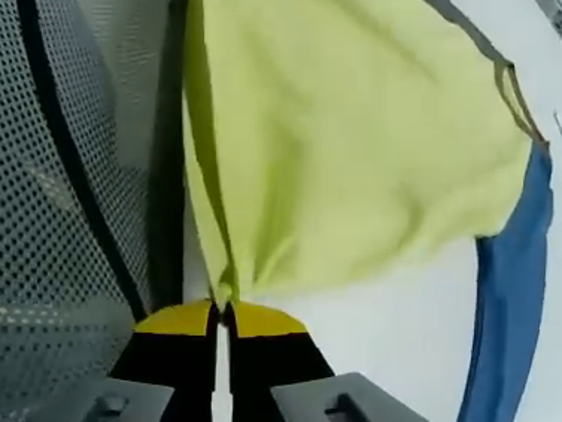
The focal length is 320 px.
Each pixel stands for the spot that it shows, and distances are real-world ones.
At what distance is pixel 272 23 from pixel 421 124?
141 millimetres

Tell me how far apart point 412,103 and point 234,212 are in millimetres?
173

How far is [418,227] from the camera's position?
0.638 feet

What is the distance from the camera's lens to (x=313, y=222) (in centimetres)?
17.2

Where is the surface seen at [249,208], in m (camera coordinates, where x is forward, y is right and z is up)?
(0.160, -0.016, 0.001)

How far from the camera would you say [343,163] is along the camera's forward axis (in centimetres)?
19.1

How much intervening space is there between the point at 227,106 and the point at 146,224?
0.274 feet

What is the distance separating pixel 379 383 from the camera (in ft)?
0.554

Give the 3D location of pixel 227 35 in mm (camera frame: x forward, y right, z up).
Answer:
(196, -35, 124)

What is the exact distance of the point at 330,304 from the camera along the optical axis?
173 mm

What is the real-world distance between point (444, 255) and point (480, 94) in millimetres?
194

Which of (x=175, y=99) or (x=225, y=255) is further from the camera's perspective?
(x=175, y=99)

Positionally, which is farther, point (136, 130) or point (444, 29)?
point (444, 29)

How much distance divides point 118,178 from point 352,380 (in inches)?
4.91

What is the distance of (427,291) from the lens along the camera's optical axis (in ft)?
0.640

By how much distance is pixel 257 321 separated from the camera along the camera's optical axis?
96mm

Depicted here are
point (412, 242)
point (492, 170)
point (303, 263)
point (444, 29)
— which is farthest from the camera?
point (444, 29)

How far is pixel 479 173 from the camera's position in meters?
0.230

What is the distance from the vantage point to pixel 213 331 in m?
0.093

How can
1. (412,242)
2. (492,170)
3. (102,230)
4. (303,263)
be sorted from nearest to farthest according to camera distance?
1. (102,230)
2. (303,263)
3. (412,242)
4. (492,170)

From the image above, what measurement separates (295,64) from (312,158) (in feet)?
0.248

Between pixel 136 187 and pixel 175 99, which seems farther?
pixel 175 99

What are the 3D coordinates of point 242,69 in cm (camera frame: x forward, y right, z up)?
(19.1, -2.3, 9.2)
